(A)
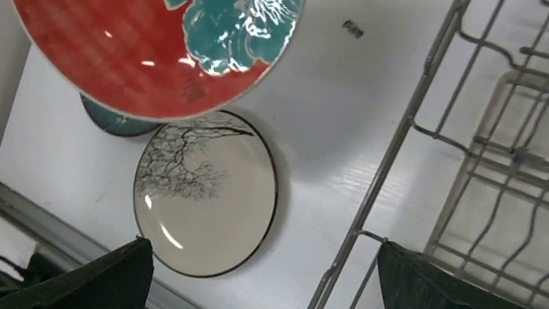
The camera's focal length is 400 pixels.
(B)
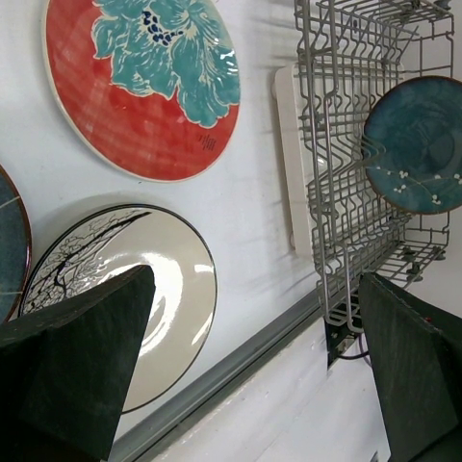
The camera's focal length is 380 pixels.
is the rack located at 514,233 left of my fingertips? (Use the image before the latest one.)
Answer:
nope
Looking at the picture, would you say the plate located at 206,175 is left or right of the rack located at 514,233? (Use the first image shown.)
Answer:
left
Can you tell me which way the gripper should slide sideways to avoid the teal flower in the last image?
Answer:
right
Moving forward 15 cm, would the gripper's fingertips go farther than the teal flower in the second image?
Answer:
nope
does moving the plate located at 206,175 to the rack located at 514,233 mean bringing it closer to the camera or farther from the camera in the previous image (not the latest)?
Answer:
closer
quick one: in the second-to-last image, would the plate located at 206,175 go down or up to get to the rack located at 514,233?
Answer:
down
